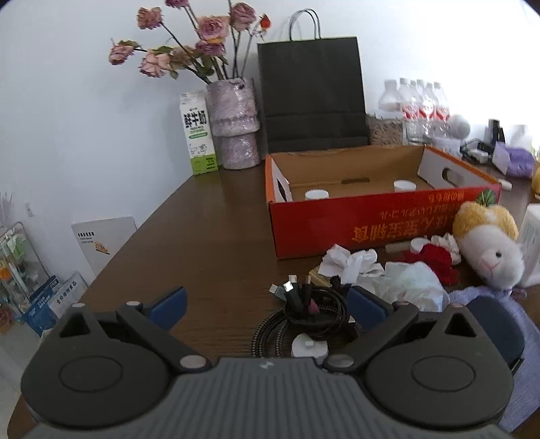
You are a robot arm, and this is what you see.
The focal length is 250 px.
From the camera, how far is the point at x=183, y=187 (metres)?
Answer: Roughly 0.592m from the viewpoint.
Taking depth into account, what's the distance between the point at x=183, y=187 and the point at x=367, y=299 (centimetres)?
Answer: Estimated: 56.2cm.
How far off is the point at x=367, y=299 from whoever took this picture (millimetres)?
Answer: That's 109mm.
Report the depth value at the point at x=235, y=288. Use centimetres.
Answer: 25.5cm or so.
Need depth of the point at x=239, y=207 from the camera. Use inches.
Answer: 17.2in from the camera.
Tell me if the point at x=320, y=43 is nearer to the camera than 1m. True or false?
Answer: True.
